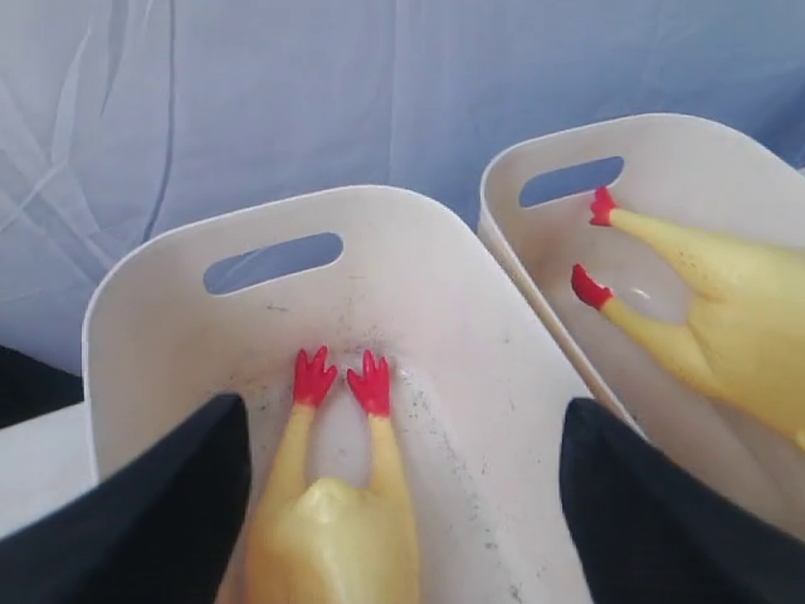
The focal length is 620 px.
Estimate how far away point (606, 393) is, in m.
0.247
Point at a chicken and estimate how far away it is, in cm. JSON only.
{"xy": [736, 349], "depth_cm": 30.9}
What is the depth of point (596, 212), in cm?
39.3
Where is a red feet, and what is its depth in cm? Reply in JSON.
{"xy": [370, 389], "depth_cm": 38.7}
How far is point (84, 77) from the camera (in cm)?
39.6
